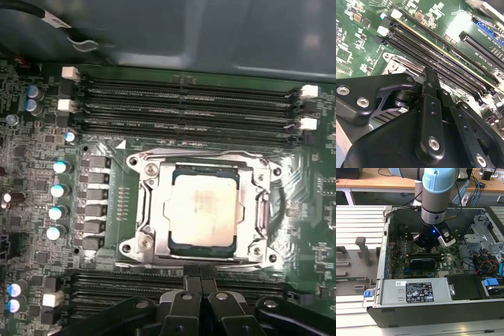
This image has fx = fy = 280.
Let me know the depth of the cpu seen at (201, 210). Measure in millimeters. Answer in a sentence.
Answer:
The cpu seen at (201, 210) appears at a camera distance of 174 mm.
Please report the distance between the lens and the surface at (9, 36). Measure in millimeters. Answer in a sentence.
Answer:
Along the camera's viewing axis, the surface at (9, 36) is 165 mm out.
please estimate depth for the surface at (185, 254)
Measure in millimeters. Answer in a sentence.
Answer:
The camera sees the surface at (185, 254) at a depth of 175 mm.
